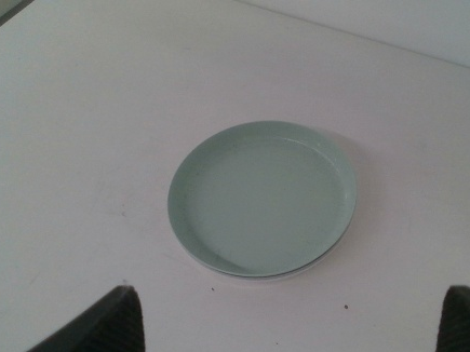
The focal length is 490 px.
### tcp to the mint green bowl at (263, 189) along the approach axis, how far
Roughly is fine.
37 cm

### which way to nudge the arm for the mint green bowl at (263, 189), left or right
Left

